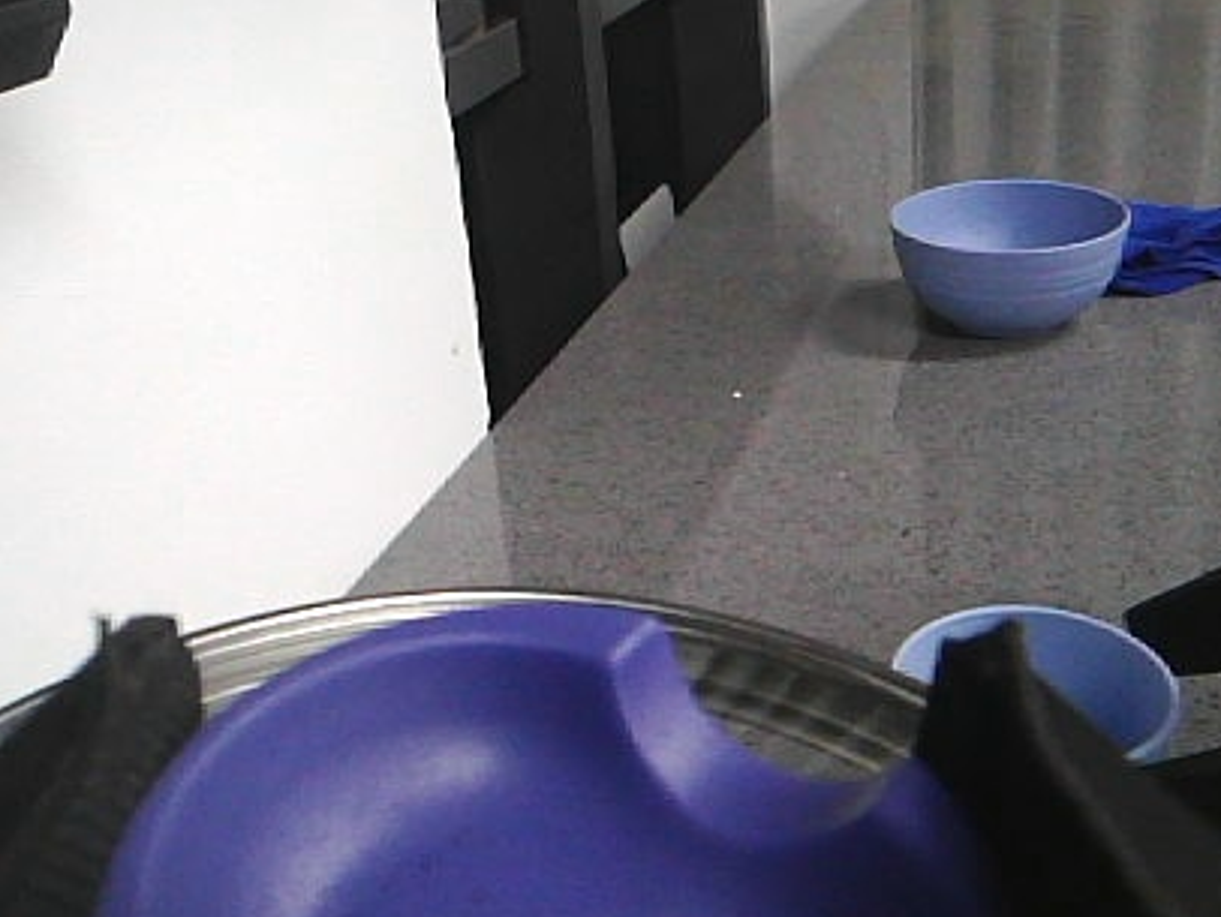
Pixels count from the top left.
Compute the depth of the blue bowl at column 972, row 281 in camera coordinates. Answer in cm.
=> About 88.9 cm from the camera.
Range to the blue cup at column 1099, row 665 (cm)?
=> The depth is 46.2 cm.
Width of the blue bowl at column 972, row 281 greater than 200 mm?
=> No
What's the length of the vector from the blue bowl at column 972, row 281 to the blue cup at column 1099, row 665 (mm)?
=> 452 mm
